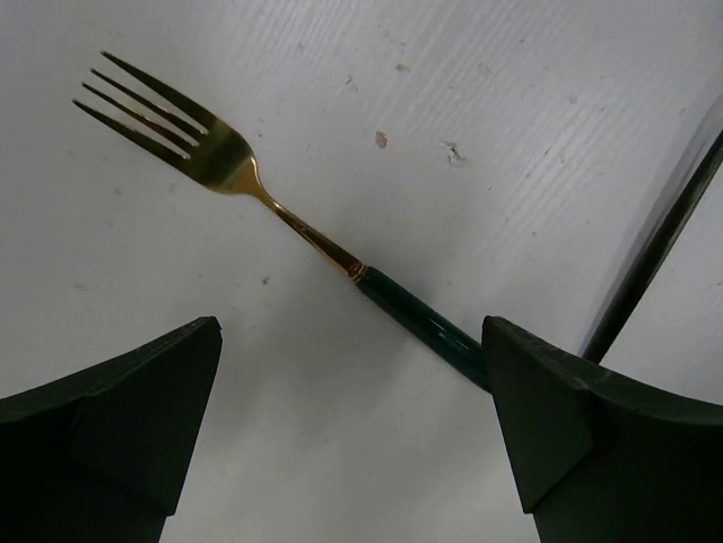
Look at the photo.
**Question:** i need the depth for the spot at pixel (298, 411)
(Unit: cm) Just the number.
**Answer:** 20

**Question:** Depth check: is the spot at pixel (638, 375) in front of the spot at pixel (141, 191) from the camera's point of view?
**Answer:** No.

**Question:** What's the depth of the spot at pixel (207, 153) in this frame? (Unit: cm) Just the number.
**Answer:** 16

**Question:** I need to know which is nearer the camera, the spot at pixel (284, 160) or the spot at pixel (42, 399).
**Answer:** spot at pixel (42, 399)

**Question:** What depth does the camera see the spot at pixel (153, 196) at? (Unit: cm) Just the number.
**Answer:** 16

